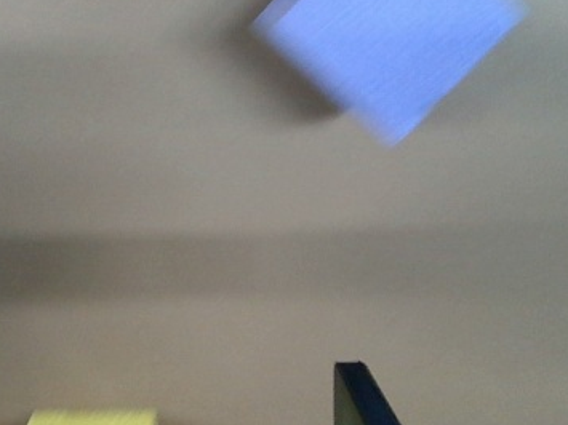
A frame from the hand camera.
Q: Which direction, right or left, takes the gripper closer to the purple block near [394, 10]?
A: right
Q: Does forward motion of 2.6 cm put the gripper's fingertips on the near side of the point level with the purple block near [394, 10]? Yes or no?
A: yes
